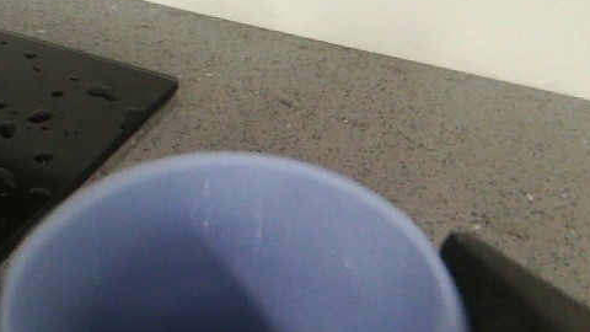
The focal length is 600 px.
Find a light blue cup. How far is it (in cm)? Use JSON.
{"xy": [202, 288], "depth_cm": 12.9}
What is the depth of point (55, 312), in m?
0.107
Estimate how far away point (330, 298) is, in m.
0.122
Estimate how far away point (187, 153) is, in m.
0.320
